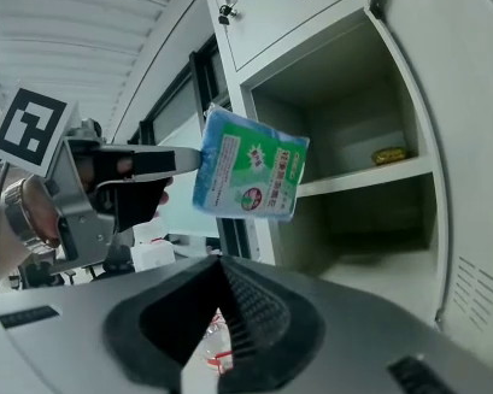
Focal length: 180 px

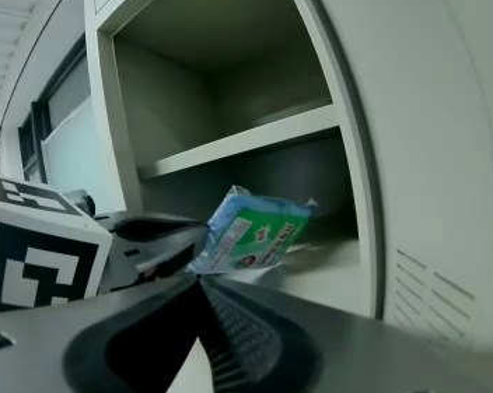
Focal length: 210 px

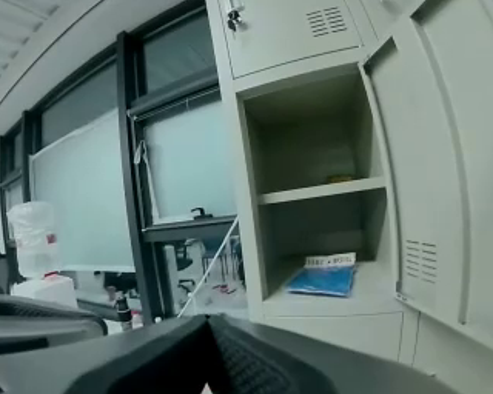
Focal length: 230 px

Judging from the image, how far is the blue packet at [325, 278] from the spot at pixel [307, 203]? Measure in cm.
35
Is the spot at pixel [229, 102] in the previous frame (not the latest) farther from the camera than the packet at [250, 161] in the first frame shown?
Yep.
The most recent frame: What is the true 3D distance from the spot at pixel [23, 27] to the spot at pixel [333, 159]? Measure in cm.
259
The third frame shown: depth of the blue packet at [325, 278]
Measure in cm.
50
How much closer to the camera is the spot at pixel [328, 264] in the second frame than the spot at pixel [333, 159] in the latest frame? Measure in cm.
46
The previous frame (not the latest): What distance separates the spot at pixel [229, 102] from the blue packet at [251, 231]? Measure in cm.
46
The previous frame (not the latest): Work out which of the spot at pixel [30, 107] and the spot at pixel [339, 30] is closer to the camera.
spot at pixel [339, 30]
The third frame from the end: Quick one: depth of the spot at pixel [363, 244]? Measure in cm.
50
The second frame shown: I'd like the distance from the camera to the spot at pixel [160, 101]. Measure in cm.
34
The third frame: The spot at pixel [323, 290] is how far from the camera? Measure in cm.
43
